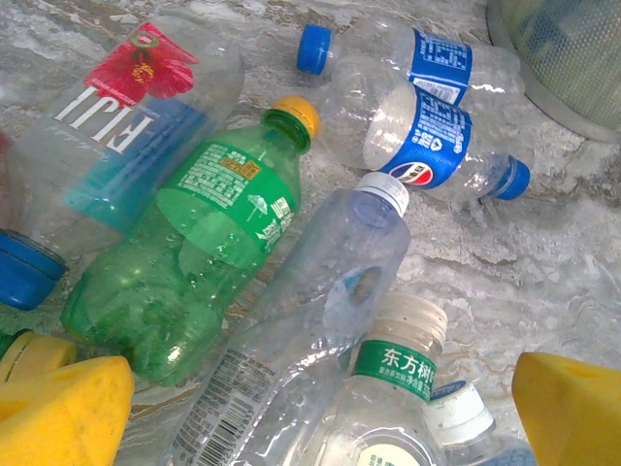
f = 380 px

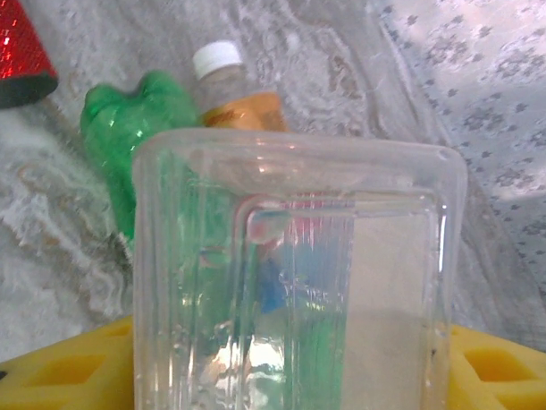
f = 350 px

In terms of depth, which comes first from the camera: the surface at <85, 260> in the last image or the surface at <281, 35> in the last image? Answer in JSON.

{"value": "surface at <85, 260> in the last image"}

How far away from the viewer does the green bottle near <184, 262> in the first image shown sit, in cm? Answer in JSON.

{"value_cm": 15.1}

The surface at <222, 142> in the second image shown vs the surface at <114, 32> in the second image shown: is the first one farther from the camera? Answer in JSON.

{"value": false}

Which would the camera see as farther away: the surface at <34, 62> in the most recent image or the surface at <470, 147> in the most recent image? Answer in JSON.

{"value": "surface at <470, 147> in the most recent image"}

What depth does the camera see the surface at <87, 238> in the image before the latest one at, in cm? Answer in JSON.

{"value_cm": 16.2}

